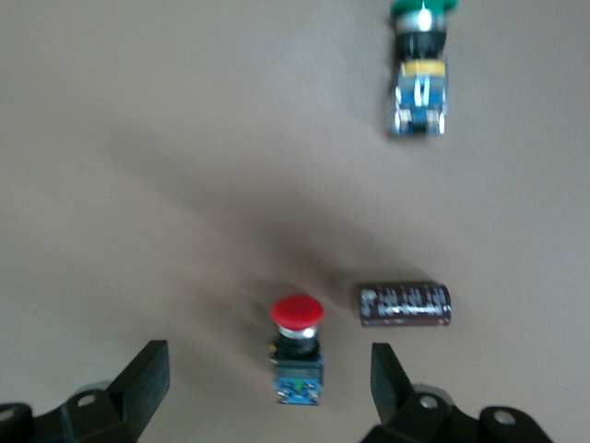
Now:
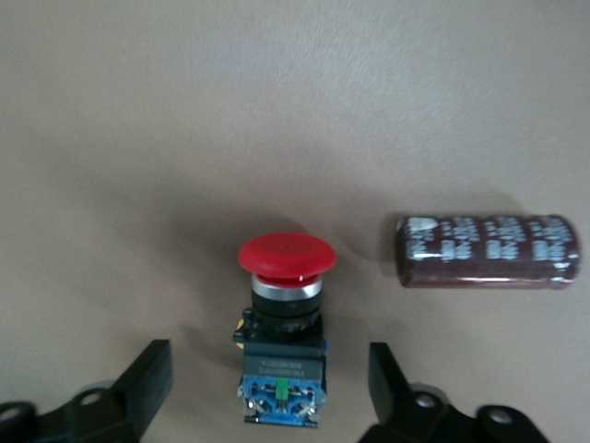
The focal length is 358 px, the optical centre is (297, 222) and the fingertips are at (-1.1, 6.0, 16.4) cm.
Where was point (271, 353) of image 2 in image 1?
[291, 365]
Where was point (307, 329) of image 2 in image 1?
[310, 352]
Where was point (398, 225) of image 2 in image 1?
[357, 292]
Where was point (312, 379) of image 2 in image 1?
[314, 379]
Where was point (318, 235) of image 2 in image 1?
[314, 296]
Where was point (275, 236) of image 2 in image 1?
[290, 300]
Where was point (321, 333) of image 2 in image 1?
[318, 353]
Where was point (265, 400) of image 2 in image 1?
[288, 390]
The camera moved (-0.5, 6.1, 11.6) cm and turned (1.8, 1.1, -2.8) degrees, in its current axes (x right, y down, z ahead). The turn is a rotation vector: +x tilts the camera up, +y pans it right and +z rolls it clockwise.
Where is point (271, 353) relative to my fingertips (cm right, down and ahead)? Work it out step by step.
In image 1: (291, 365)
Lens distortion: small
Without the rotation = (291, 365) rotated by (-1.8, -1.1, 2.8) degrees = (277, 378)
Shift in y = 378 - 353 = 25 px
Pixels from centre = 378 - 222 = 156 px
Depth = (focal length * move down - pixels from centre * move ahead) / shift = (358 * 6.1 - 156 * 11.6) / 25 = (2183.8 - 1809.6) / 25 = 374.2 / 25 = 15.0 cm
Right of the camera = (x - centre x) * depth / focal length = (271 - 297) * 15.0 / 358 = -1.1 cm
Down from the camera = (y - centre y) * depth / focal length = (353 - 222) * 15.0 / 358 = 5.5 cm
Offset = (right, down, depth) - fingertips = (-1.1, 5.5, 15.0) - (-1.1, 6.0, 16.4) = (0.0, -0.5, -1.4) cm
Is that point where the fingertips would close? yes
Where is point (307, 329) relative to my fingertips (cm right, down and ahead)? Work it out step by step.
In image 1: (310, 352)
Lens distortion: small
Without the rotation = (310, 352) rotated by (-1.8, -1.1, 2.8) degrees = (297, 365)
Shift in y = 365 - 329 = 36 px
Pixels from centre = 365 - 222 = 143 px
Depth = (focal length * move down - pixels from centre * move ahead) / shift = (358 * 6.1 - 143 * 11.6) / 36 = (2183.8 - 1658.8) / 36 = 525 / 36 = 14.6 cm
Right of the camera = (x - centre x) * depth / focal length = (307 - 297) * 14.6 / 358 = 0.4 cm
Down from the camera = (y - centre y) * depth / focal length = (329 - 222) * 14.6 / 358 = 4.4 cm
Offset = (right, down, depth) - fingertips = (0.4, 4.4, 14.6) - (-1.1, 6.0, 16.4) = (1.5, -1.6, -1.8) cm
Is that point where the fingertips would close? no
